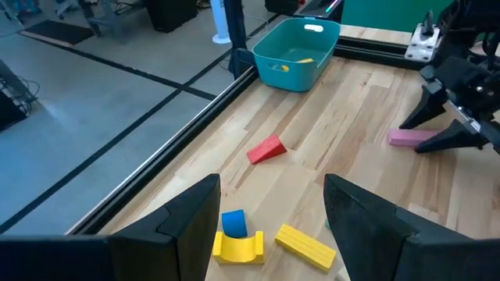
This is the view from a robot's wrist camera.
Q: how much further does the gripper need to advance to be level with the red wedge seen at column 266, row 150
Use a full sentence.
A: Ignoring sideways offset, the red wedge seen at column 266, row 150 is ahead of the fingertips along the approach axis by 29.7 centimeters.
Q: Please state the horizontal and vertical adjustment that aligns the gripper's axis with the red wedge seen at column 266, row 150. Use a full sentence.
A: The alignment correction needed for the red wedge seen at column 266, row 150 in the gripper's frame is 1.4 centimeters to the right and 10.1 centimeters down.
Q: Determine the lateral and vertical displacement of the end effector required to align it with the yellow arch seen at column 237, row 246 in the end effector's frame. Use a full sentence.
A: The alignment correction needed for the yellow arch seen at column 237, row 246 in the gripper frame is 2.8 centimeters to the left and 17.6 centimeters down.
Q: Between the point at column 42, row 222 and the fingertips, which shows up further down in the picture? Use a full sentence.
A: In the picture, the point at column 42, row 222 appears further down.
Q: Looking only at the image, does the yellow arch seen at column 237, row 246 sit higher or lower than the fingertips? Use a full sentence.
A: The yellow arch seen at column 237, row 246 is lower in the image.
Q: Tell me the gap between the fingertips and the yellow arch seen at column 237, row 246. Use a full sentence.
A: The straight-line distance between the gripper tips and the yellow arch seen at column 237, row 246 is 23.8 centimeters.
